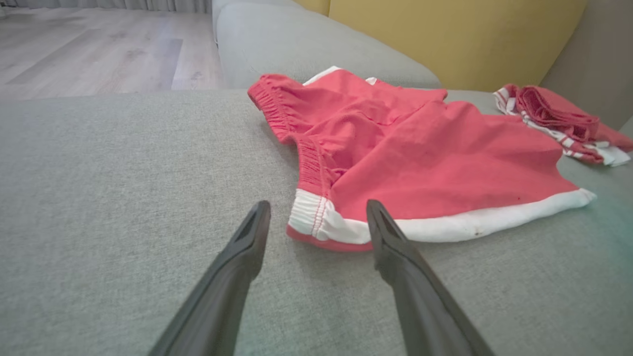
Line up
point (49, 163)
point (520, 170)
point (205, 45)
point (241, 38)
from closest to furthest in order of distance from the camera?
point (49, 163) < point (520, 170) < point (241, 38) < point (205, 45)

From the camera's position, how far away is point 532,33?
58.8cm

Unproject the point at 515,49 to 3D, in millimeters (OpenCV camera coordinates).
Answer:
(523, -365, 609)

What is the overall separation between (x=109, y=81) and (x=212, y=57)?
653 millimetres

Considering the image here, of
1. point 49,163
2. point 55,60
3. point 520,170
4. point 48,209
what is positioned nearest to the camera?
point 48,209

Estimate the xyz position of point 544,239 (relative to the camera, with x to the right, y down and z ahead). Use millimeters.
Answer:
(182, 41, 185)

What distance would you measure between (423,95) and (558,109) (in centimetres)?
19.3

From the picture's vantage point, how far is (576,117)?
1.018 feet

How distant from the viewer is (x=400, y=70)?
63.1 cm

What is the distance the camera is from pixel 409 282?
0.068 m

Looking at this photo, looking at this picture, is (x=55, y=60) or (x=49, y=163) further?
(x=55, y=60)

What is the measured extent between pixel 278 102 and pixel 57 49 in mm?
2106

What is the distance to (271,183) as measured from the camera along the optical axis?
7.17 inches

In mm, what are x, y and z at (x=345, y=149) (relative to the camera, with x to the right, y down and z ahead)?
(22, -30, 185)

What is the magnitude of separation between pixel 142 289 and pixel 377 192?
15.1 cm

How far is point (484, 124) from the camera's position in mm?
254

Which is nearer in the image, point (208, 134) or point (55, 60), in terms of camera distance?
point (208, 134)

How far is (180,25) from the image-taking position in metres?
2.164

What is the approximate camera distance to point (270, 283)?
130mm

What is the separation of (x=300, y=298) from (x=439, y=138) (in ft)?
0.624

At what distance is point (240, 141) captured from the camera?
218 mm

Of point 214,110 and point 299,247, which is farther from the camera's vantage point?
point 214,110

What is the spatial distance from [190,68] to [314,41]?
3.487ft
